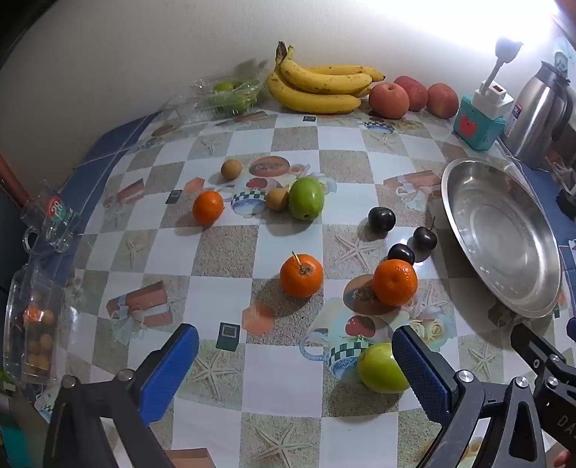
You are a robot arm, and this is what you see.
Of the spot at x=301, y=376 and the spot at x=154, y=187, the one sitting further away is the spot at x=154, y=187.
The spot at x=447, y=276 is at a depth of 19.6 cm.
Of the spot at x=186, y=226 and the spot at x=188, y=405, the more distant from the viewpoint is the spot at x=186, y=226.
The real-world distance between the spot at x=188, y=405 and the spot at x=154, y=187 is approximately 29.4 cm.
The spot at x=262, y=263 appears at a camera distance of 22.3 cm.
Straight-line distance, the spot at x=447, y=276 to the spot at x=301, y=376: 17.4 cm.
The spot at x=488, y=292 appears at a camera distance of 17.9 cm.
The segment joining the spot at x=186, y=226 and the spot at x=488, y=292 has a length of 35.6 cm.
